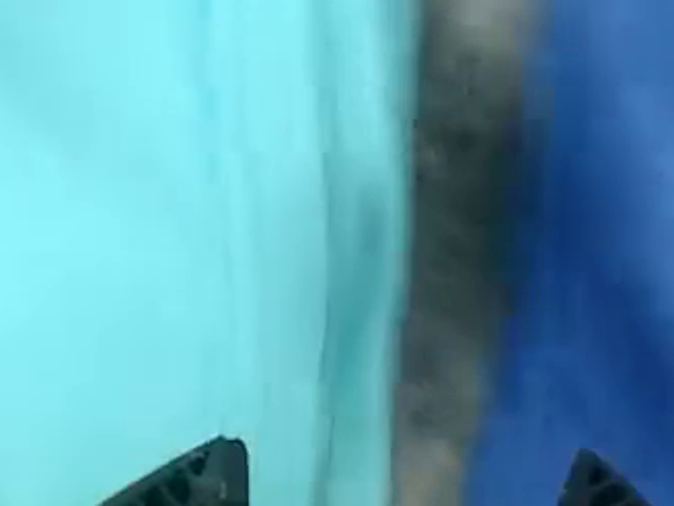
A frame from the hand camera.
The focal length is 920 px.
How far is point (x=490, y=87) from me, looking through this camera (cm)? Number only. Answer: 18.3
Distance, point (x=79, y=379) to point (x=105, y=330) (cm)? Number only. Answer: 1.1
How distant is point (x=444, y=196) from point (x=298, y=344) (cm)? Number only. Answer: 4.1
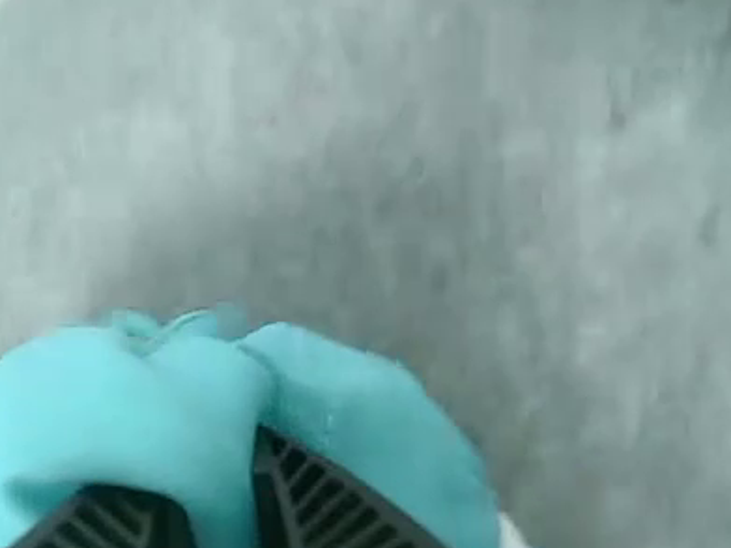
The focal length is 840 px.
How far is point (x=559, y=545) from me, looking through this camera (cm)? Number only. Answer: 24.1
Distance, point (x=696, y=210) to point (x=696, y=532) (cm)? Number only. Answer: 9.0
How distant is point (x=367, y=305) from point (x=28, y=274) (cm)? Number only. Answer: 13.6
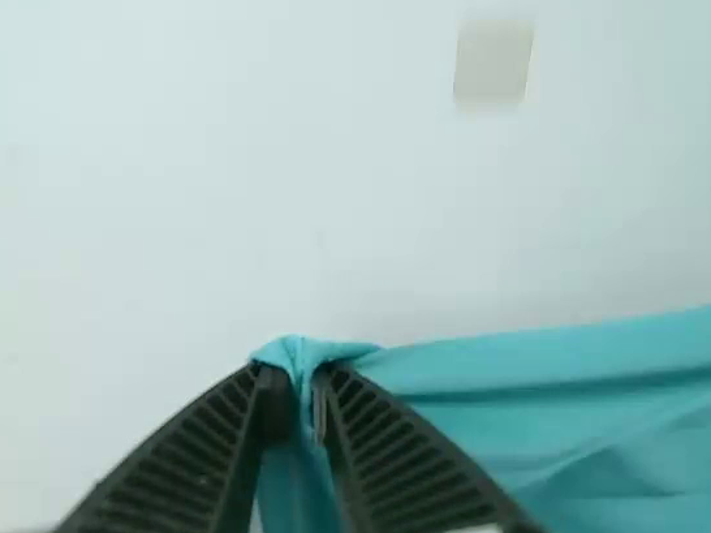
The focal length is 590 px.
How far is point (x=405, y=206) from me, looking through this camera (cm)? Number only. Answer: 47.9
Distance, point (x=373, y=98) to point (x=518, y=123) (cm)? Number only. Answer: 11.9
How distant is point (x=692, y=257) from point (x=405, y=206) (cm)? Number only. Answer: 28.2
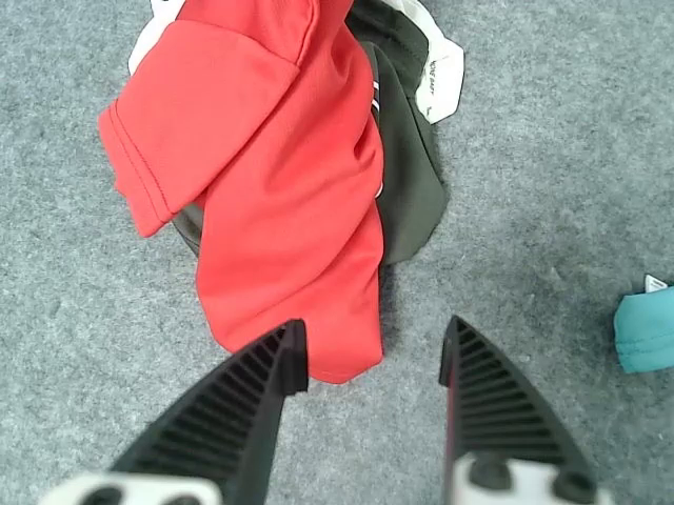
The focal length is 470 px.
How far is point (x=391, y=164) from me, looking through this camera (cm)? Number only. Answer: 26.6
Distance, the white shirt near (x=442, y=63) to the dark shirt near (x=405, y=180) (cm)? Number only. Answer: 8.8
How distant is the red shirt near (x=284, y=188) from point (x=391, y=164) (cm)? Number only. Answer: 8.1
